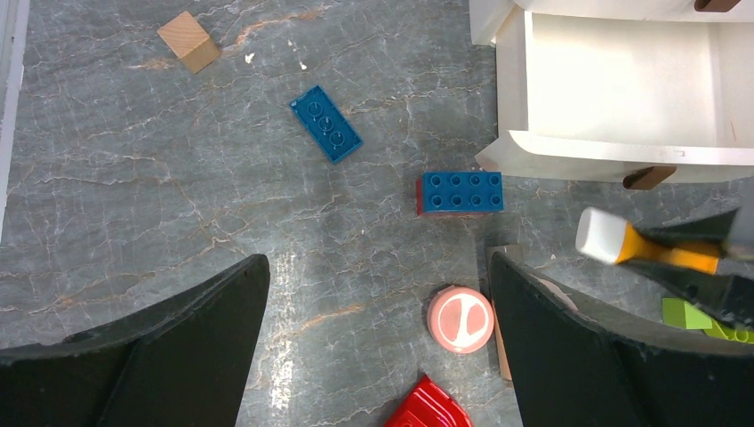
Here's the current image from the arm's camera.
Operator: Write the position of the pink disc relative to the camera as x, y, z, in millimetres, using the axes x right, y down, z forward.
Robot: (63, 85, 317)
